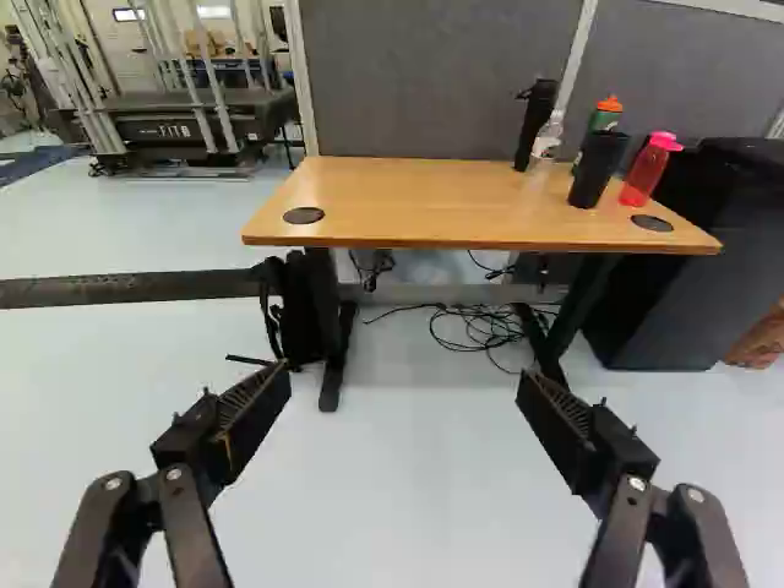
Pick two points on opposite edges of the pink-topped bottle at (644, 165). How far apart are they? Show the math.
Real span ≈ 7.7 cm
Edges: (634, 159), (661, 177)
Apparent span = sqrt((661 - 634)^2 + (177 - 159)^2) = 32 px
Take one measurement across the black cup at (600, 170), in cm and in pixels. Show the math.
Real span ≈ 8.1 cm
Edges: (580, 161), (611, 175)
Apparent span = sqrt((611 - 580)^2 + (175 - 161)^2) = 34 px
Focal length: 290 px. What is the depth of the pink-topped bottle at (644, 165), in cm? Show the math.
Depth = focal length * real span / apparent span = 290 * 7.7 / 32 = 69.8 cm
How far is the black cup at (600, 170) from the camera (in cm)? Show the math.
Depth = focal length * real span / apparent span = 290 * 8.1 / 34 = 69.1 cm
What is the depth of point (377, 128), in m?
1.014
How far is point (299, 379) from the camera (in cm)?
116.2
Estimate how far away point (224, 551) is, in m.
0.757
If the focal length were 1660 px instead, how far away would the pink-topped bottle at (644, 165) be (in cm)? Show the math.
Depth = focal length * real span / apparent span = 1660 * 7.7 / 32 = 399.4 cm
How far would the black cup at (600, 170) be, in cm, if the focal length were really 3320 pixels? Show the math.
Depth = focal length * real span / apparent span = 3320 * 8.1 / 34 = 790.9 cm
